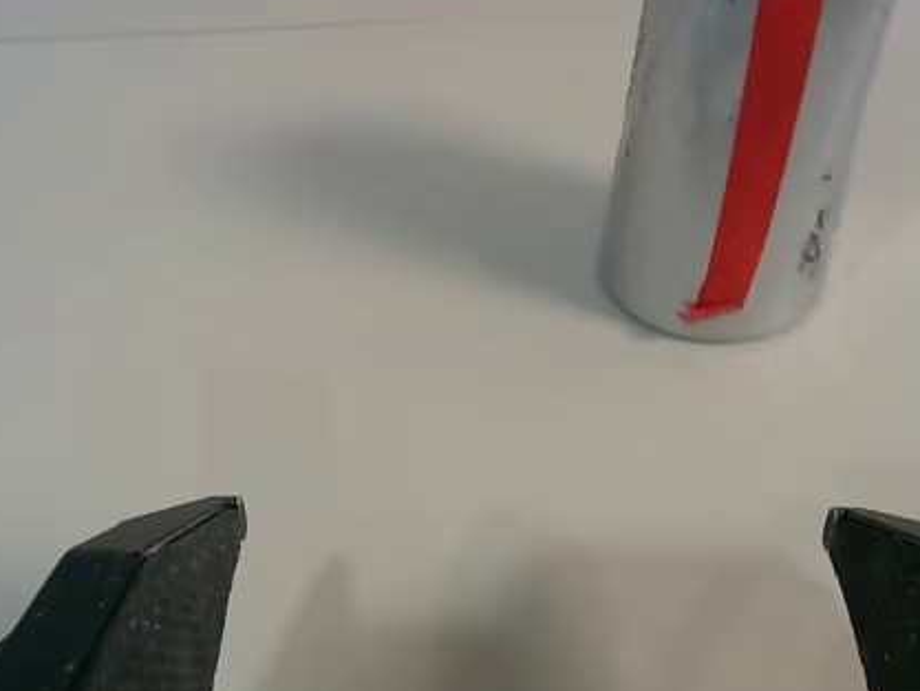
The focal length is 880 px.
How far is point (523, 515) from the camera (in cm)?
14.8
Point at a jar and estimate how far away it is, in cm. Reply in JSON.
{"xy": [755, 131], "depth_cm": 15.2}
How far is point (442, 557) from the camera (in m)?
0.14
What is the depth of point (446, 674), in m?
0.13
